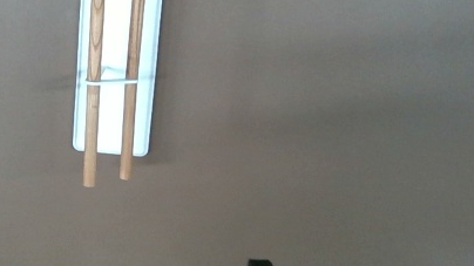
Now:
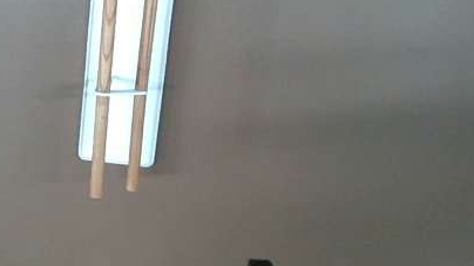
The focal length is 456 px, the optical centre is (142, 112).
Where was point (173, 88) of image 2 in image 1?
[165, 77]
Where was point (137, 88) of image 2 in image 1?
[128, 77]
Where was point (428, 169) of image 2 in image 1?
[422, 152]
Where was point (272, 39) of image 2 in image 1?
[263, 26]
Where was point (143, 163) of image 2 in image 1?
[136, 152]
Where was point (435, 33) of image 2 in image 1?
[426, 16]
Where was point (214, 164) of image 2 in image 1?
[208, 152]
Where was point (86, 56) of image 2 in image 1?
[78, 48]
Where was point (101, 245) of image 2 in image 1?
[98, 235]
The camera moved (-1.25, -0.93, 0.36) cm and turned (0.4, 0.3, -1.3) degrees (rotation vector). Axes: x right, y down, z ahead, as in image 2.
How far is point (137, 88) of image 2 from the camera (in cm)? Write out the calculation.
Match in image 1: (128, 77)
Lens distortion: small
Corrected for the turn = (128, 77) rotated by (-0.4, -0.3, 1.3) degrees = (126, 80)
Shift in x = 126 - 137 = -11 px
Pixels from centre = 126 - 142 = -16 px
Depth = (focal length * move right - pixels from centre * move ahead) / shift = (456 * (-1.25) - (-16) * 0.36) / (-11) = (-570 - (-5.76)) / (-11) = -564.24 / (-11) = 51.3 cm
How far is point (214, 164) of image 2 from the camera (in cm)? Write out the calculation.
Match in image 1: (208, 152)
Lens distortion: small
Corrected for the turn = (208, 152) rotated by (-0.4, -0.3, 1.3) degrees = (205, 157)
Shift in x = 205 - 214 = -9 px, too small to triangulate
Depth: about 63.7 cm
